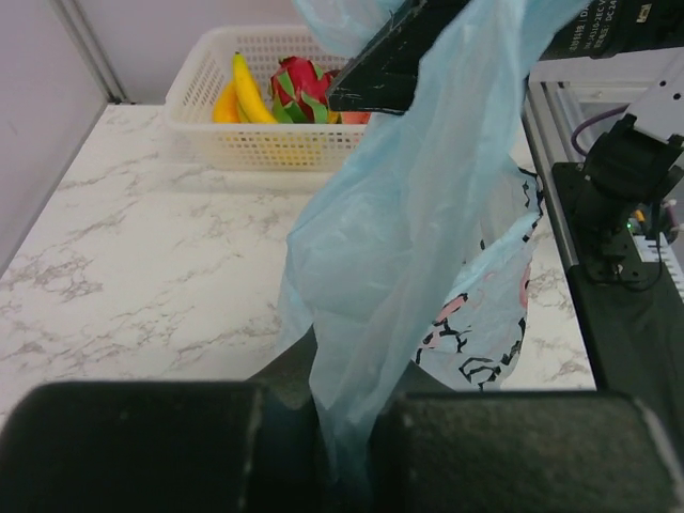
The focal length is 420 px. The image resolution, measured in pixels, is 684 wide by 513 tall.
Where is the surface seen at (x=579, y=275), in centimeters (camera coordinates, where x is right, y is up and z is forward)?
(27.8, -2.1, 49.9)

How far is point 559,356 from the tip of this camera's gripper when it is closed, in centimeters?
38.5

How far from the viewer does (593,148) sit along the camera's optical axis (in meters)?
0.455

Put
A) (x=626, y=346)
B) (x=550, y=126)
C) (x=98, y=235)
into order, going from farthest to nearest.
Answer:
(x=550, y=126)
(x=98, y=235)
(x=626, y=346)

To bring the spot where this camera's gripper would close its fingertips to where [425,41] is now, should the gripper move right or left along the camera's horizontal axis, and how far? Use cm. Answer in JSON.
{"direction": "right", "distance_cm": 3.9}

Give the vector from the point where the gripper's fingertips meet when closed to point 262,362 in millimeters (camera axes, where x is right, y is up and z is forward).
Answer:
(-91, -95, 303)

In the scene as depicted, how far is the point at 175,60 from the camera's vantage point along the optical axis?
724mm

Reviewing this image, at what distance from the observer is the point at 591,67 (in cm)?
70.7

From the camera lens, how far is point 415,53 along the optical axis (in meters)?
0.205

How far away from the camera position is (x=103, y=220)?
57.3 cm

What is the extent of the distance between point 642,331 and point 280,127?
47.4cm

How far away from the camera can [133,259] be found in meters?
0.534

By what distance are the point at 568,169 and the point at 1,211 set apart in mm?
774

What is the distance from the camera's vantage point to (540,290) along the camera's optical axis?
494 mm

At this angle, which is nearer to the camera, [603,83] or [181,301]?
[181,301]

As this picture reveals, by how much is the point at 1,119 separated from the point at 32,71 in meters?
0.096

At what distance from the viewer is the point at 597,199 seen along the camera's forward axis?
0.493 m

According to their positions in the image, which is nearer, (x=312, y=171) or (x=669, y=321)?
(x=669, y=321)

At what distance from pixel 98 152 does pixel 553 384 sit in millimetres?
711

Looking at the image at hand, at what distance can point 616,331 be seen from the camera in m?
0.456

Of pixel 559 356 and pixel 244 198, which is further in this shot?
pixel 244 198

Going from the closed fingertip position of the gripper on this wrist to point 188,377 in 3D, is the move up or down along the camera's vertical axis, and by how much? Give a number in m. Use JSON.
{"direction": "down", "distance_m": 0.109}

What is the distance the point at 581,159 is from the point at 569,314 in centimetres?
26.6

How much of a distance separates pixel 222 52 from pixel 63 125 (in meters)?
0.276

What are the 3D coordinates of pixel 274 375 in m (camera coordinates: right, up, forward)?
(-0.015, -0.024, 0.084)

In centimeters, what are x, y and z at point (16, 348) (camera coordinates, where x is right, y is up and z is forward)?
(-37.5, -10.3, 46.8)

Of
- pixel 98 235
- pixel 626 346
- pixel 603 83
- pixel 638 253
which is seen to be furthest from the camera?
pixel 603 83
